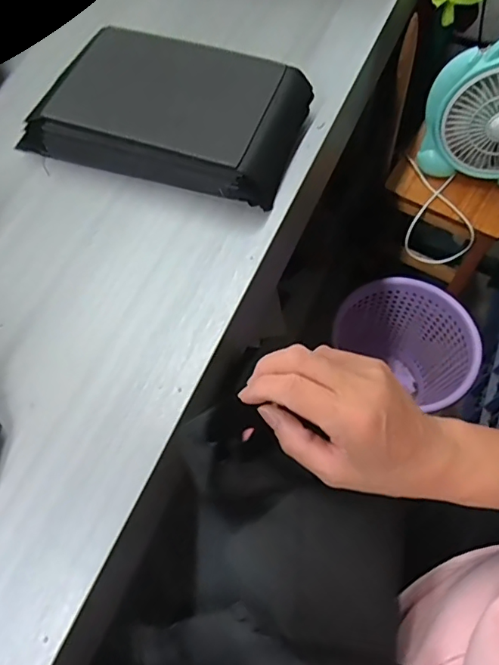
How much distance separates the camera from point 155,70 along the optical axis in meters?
0.539

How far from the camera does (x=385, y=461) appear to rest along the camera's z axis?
0.302 m

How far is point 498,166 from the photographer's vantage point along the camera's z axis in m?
0.862

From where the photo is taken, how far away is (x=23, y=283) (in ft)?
1.669

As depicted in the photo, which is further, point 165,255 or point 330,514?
point 165,255

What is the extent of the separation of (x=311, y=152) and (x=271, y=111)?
73mm

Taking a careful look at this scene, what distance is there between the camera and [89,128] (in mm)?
516

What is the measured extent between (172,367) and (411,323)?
764mm

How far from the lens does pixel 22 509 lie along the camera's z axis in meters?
0.409

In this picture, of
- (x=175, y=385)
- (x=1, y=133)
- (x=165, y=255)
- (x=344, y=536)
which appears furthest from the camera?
(x=1, y=133)

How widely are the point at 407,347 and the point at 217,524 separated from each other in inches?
36.12

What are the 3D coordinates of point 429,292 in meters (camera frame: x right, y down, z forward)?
(0.355, -0.078, 1.005)

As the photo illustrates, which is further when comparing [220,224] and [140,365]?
[220,224]

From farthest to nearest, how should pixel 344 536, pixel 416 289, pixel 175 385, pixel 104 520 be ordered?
pixel 416 289
pixel 175 385
pixel 104 520
pixel 344 536

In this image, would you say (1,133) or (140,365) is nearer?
(140,365)

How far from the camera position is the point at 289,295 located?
3.646 feet

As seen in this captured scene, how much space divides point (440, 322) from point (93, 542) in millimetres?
836

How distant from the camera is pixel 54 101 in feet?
1.733

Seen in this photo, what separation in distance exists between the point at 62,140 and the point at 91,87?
0.206 ft

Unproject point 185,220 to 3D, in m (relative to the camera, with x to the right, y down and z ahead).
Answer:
(-0.066, -0.116, 0.526)

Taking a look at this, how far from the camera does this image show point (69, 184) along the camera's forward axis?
0.556m

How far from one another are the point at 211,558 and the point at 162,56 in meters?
0.504

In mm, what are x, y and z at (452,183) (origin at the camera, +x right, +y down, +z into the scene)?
(361, -265, 904)
